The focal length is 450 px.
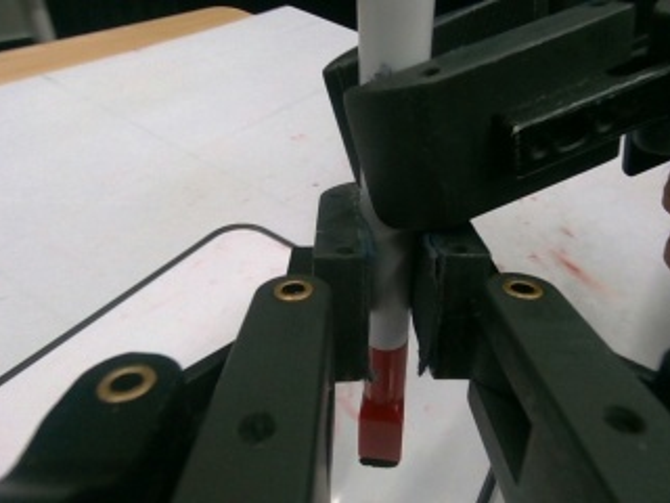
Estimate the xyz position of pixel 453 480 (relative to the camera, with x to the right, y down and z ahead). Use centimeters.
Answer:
(4.0, 7.8, 15.2)

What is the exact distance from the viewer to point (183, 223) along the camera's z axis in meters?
0.24

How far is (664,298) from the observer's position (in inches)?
9.14

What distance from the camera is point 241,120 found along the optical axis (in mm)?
319

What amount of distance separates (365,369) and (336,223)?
29mm

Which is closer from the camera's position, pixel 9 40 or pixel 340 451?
pixel 340 451

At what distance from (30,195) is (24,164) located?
0.03 metres

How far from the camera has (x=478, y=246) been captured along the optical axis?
0.08m

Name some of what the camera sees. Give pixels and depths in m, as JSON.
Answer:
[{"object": "marker", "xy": [388, 355], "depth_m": 0.102}]

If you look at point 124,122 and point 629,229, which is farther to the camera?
point 124,122

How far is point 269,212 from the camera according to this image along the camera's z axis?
0.25 metres

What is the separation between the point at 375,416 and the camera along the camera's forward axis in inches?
4.13

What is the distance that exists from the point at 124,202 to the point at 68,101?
12.2 centimetres

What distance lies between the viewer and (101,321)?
0.19 meters

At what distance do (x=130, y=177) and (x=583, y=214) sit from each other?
0.900 feet

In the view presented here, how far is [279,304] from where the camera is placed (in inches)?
2.86

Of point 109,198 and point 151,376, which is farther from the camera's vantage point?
point 109,198

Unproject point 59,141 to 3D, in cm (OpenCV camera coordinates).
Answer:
(-16.4, -6.6, 27.7)
